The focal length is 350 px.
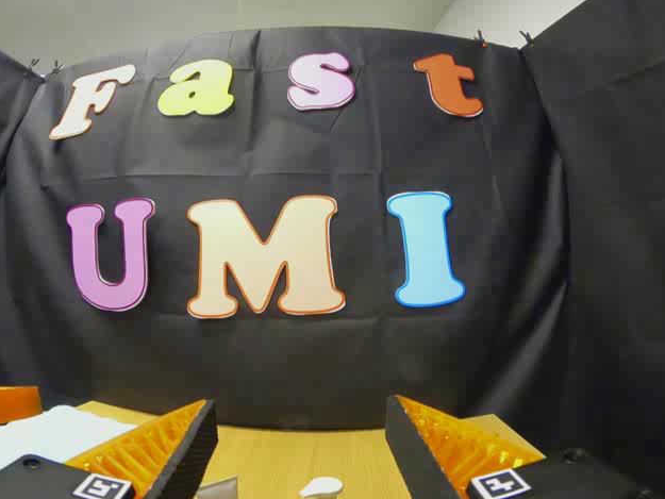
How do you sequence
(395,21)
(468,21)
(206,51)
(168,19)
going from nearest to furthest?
(206,51) → (468,21) → (168,19) → (395,21)

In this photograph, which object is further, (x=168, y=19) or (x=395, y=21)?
(x=395, y=21)

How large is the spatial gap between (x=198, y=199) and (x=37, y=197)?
594 millimetres

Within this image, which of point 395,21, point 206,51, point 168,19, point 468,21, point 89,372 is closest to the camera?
point 89,372

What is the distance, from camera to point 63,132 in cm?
81.9

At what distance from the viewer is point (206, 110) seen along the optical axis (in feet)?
2.843

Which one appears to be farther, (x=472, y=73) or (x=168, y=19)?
(x=168, y=19)

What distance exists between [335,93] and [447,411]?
1.051 meters

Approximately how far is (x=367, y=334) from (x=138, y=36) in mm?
2954

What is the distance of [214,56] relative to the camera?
0.911m

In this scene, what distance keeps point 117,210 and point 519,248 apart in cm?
107.1

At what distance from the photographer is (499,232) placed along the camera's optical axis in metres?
0.814

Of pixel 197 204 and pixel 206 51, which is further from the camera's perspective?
pixel 206 51

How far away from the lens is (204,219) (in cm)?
80.8

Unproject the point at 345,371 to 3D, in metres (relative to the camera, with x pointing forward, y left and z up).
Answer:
(0.759, -0.034, -0.327)

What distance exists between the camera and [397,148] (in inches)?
34.46

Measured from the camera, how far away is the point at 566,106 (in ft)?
2.571

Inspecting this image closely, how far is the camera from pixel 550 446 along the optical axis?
2.353ft

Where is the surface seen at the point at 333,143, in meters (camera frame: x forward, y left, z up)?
(0.879, -0.007, 0.325)

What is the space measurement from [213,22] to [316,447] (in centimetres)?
296.8

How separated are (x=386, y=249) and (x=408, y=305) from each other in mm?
160

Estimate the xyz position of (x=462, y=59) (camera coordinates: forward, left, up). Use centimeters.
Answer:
(95.8, -47.2, 75.4)

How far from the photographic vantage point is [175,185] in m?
0.817
